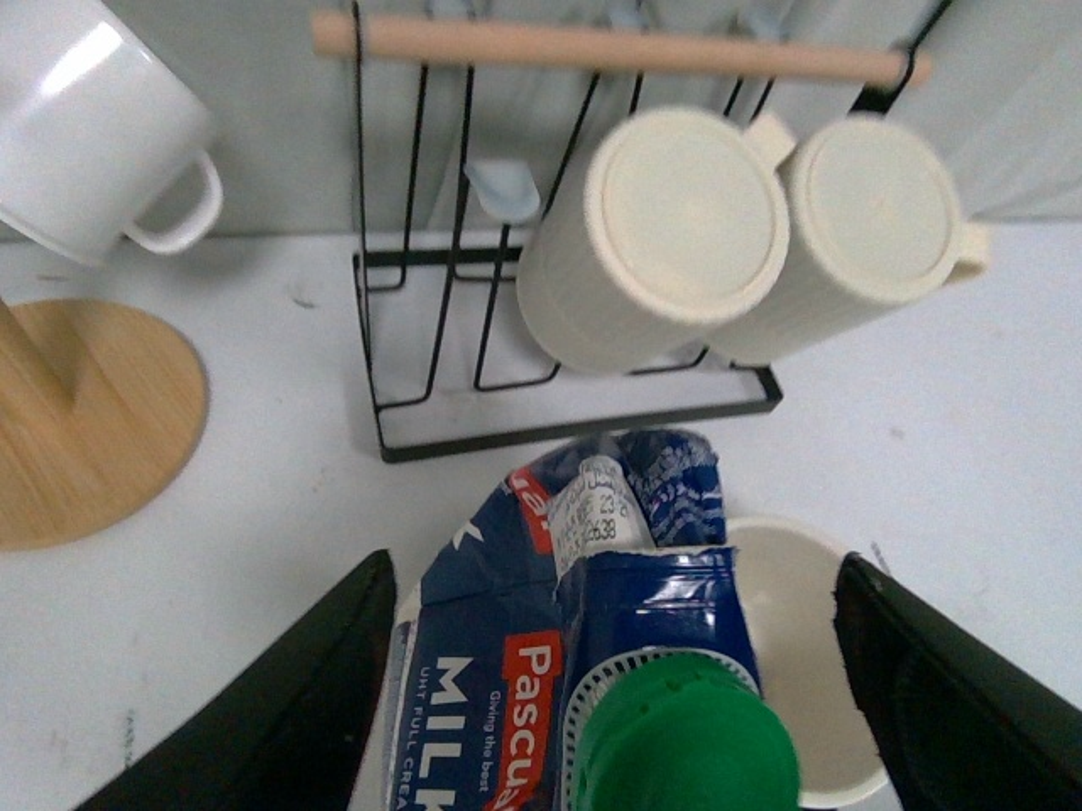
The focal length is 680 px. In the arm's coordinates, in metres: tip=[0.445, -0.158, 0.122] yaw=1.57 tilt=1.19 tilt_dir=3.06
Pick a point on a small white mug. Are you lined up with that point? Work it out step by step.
Small white mug: pixel (95, 125)
Going straight down, the gripper lands at: (600, 558)
Offset right in the picture: about -0.136 m
Offset up in the picture: about 0.144 m
Picture right, in the arm's axes = (cos(yaw), sin(yaw)) = (cos(1.57), sin(1.57)) = (0.001, 1.000)
Picture up, in the arm's axes = (-sin(yaw), cos(yaw)) = (-1.000, 0.001)
Move = offset right * picture right + offset up * picture up = -0.136 * (0.001, 1.000) + 0.144 * (-1.000, 0.001) = (-0.144, -0.136) m
Target = tip + move = (0.445, -0.158) + (-0.144, -0.136) = (0.301, -0.294) m
Distance to move = sqrt((-0.144)^2 + (-0.136)^2) = 0.198 m
Lined up (within 0.02 m)? 0.198 >= 0.02, so no
